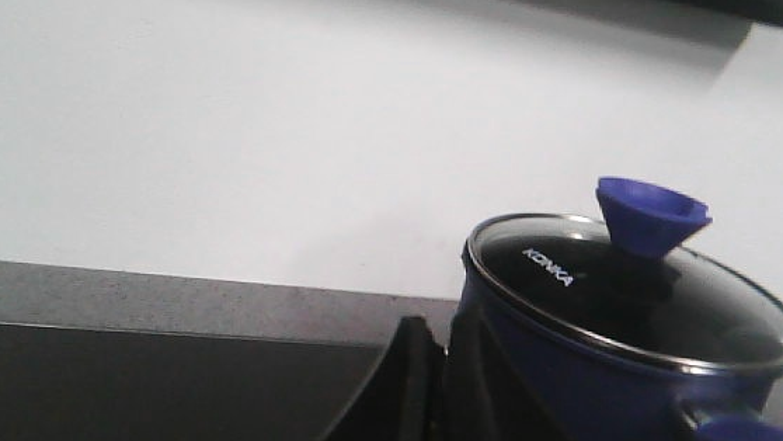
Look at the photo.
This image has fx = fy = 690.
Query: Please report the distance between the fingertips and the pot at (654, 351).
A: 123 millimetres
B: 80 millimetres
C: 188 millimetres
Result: C: 188 millimetres
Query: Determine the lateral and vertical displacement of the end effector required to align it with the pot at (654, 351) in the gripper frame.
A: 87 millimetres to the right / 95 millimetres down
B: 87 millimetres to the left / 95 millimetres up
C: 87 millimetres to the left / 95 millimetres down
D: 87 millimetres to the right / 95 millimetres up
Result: A: 87 millimetres to the right / 95 millimetres down
